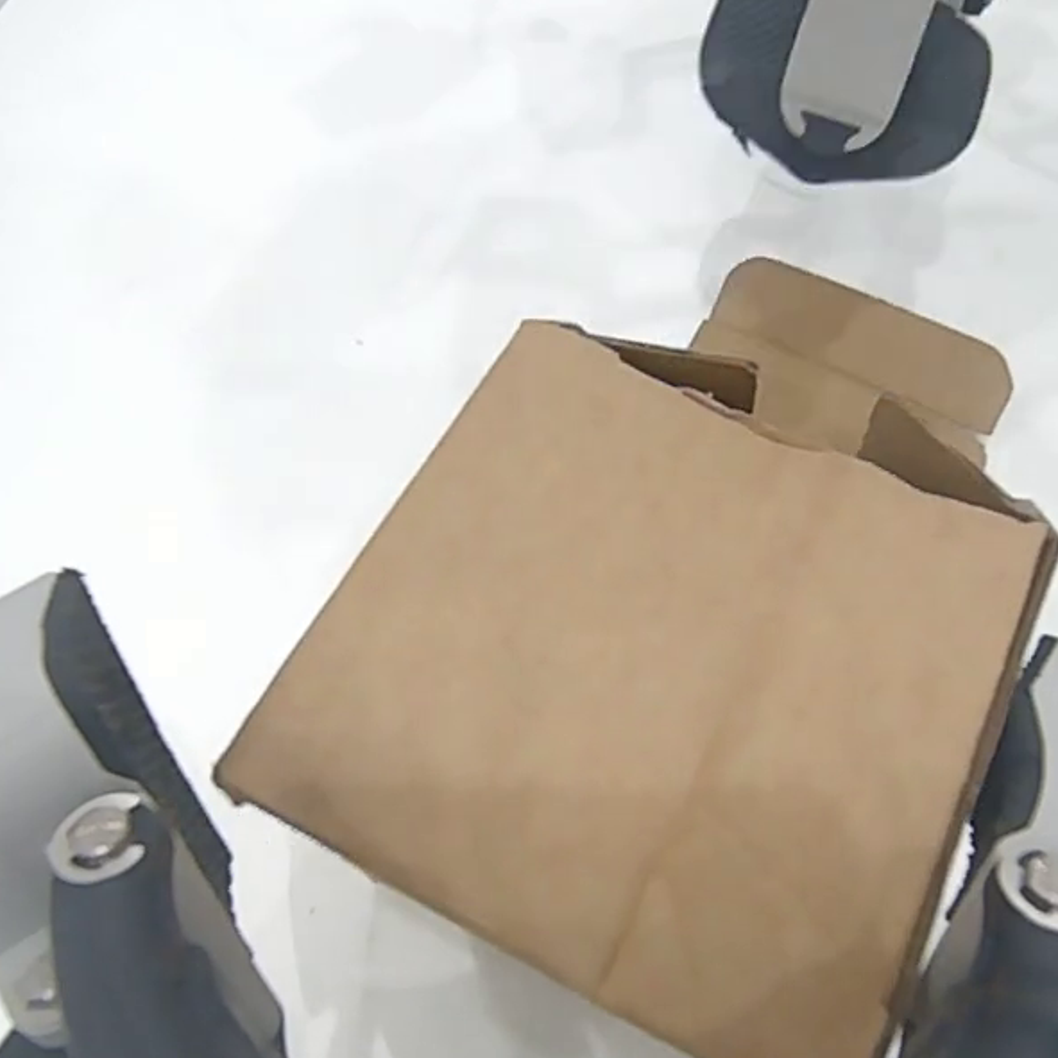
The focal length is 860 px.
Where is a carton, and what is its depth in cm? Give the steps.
Position in the image: (663, 679)
Edges: (422, 466), (979, 780)
Apparent size = √((979 − 422)² + (780 − 466)²) = 639 px
Actual size ≈ 8.2 cm
Depth = focal length × actual size / apparent size = 860 × 8.2 / 639 = 11.0 cm
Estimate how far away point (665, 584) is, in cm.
11.0
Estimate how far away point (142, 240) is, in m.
0.252
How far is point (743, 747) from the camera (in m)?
0.100
